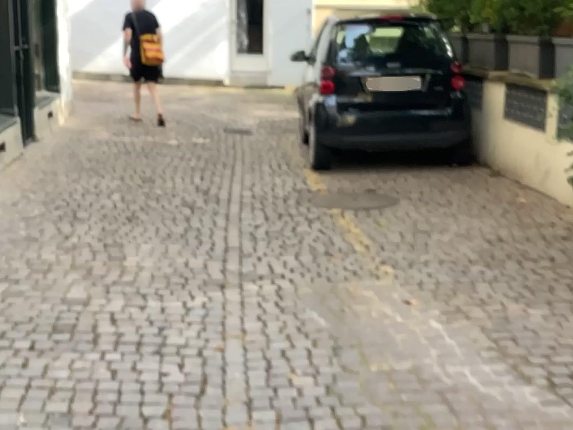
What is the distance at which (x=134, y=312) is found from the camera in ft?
14.3

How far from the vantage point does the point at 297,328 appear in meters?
4.19

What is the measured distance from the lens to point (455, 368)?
12.1 feet

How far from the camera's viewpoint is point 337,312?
441 cm

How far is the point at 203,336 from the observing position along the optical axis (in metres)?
4.06

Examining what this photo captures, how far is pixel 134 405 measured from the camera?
330 centimetres

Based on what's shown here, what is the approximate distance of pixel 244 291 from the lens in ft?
15.5
